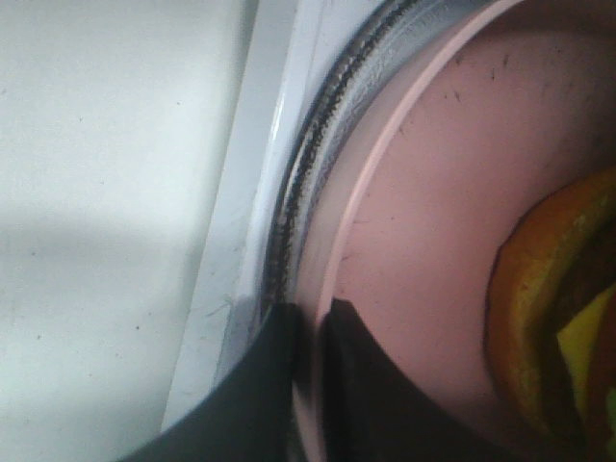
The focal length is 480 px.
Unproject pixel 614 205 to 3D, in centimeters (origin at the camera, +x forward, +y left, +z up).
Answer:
(15.7, -9.9, 0.2)

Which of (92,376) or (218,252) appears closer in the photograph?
(218,252)

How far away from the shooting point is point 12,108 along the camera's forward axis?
14.2cm

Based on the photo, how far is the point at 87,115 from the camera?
151 mm

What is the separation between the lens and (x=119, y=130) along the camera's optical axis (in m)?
0.156

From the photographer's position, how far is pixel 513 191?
0.576ft

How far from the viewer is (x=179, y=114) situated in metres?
0.165

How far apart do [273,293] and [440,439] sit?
76 millimetres

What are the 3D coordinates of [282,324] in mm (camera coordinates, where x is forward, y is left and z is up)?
(101, 5, -24)

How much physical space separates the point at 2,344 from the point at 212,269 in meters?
0.070

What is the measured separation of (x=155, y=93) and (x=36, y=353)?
0.299 ft

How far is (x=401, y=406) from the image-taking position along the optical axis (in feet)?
0.239

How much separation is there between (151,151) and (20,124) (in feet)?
0.124

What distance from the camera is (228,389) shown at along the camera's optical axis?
78 millimetres

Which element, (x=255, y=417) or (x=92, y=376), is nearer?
(x=255, y=417)

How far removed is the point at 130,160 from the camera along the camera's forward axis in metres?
0.159

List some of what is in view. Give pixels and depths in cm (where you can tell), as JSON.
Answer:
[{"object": "glass turntable", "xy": [314, 134]}, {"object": "round pink plate", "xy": [443, 192]}, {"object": "burger", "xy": [549, 299], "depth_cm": 16.3}]
